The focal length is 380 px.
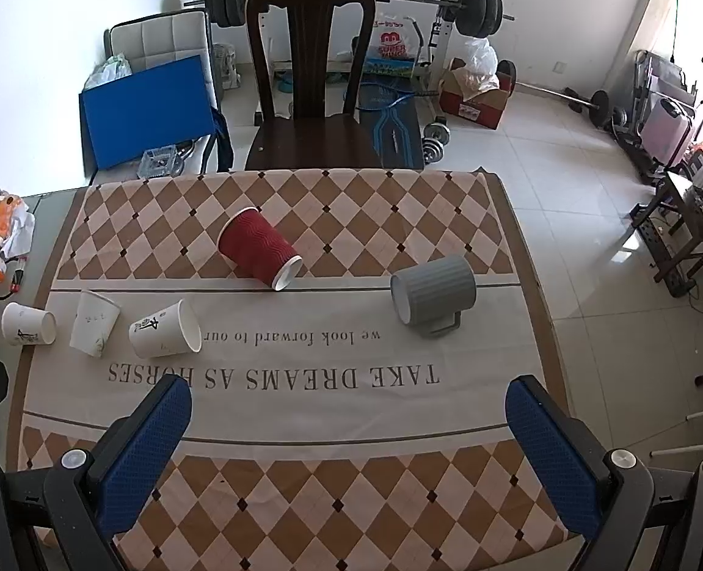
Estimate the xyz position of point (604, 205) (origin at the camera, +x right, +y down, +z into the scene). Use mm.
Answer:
(1490, -452, 1814)

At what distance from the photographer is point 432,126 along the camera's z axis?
182.1 centimetres

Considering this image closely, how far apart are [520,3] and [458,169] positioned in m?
1.33

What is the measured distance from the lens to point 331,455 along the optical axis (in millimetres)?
457

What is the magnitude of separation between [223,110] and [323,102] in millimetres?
1060

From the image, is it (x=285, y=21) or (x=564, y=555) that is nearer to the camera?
(x=564, y=555)

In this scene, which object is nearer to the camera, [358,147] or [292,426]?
[292,426]

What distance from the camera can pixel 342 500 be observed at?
1.405ft

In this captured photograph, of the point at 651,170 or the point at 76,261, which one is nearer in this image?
the point at 76,261

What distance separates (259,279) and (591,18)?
9.354 ft

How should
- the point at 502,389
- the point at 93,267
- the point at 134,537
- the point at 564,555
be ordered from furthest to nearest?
1. the point at 564,555
2. the point at 93,267
3. the point at 502,389
4. the point at 134,537

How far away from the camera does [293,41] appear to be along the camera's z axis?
3.534 feet

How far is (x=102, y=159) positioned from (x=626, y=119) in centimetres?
335.0

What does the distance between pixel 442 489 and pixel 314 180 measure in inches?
22.30

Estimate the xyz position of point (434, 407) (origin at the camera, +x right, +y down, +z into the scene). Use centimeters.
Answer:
(11.5, 17.0, 49.9)

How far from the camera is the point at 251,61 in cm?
211.0

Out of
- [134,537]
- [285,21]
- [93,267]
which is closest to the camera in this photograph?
[134,537]

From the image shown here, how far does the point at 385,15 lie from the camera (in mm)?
1735

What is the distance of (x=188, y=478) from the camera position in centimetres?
42.1

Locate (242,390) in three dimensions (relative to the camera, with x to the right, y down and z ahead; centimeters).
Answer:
(-14.9, 14.6, 49.1)

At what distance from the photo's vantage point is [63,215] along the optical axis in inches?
24.32

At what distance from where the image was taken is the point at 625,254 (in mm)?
1640

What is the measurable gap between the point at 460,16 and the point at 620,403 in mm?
2031
